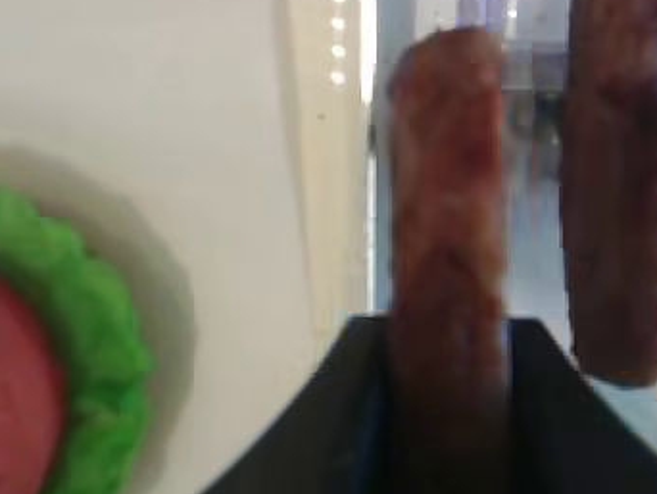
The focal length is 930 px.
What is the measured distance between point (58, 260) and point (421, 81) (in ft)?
0.520

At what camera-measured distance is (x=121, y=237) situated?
0.862ft

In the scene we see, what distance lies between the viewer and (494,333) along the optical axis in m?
0.100

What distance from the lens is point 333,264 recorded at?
256mm

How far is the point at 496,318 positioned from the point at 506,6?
14.8 cm

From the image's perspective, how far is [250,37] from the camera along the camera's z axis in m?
0.240

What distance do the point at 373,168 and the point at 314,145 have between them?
1.7 cm

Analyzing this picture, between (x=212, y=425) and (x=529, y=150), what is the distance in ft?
0.390

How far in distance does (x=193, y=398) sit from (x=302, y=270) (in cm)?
5.0

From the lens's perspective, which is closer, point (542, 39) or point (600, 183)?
point (600, 183)

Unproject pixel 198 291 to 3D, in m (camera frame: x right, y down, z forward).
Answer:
(-0.035, 0.012, 0.264)

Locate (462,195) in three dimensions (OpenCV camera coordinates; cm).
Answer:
(1.4, -0.6, 10.0)

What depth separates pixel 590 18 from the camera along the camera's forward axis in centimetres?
15.4

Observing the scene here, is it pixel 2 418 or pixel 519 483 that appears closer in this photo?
pixel 519 483

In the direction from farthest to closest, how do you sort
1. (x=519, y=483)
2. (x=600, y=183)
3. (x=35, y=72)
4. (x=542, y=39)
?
(x=35, y=72), (x=542, y=39), (x=600, y=183), (x=519, y=483)

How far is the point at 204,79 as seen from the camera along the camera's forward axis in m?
0.245

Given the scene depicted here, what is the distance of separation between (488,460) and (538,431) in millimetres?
12

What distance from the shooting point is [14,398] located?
24.3 centimetres

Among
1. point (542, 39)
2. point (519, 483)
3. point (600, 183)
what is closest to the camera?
point (519, 483)

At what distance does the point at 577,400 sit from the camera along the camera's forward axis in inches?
3.67

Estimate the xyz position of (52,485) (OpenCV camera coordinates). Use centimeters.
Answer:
(-7.0, 6.1, 25.8)

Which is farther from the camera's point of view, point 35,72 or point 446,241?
point 35,72

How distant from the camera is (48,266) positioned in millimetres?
244
